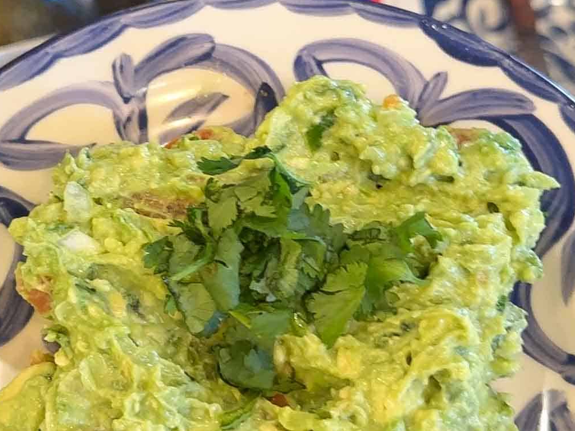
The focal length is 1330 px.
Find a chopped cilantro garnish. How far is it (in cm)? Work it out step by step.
Pixel: (276, 268)
Edge pixels: (150, 268), (428, 255)
Span in the image = √((428 − 150)² + (268 − 255)²) = 278 px
Physical span ≈ 6.6 cm
Distance from the camera = focal length × physical span / span in the image = 1330 × 6.6 / 278 = 31.6 cm
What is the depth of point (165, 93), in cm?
36.2
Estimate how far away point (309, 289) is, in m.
0.316
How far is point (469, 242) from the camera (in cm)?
32.1
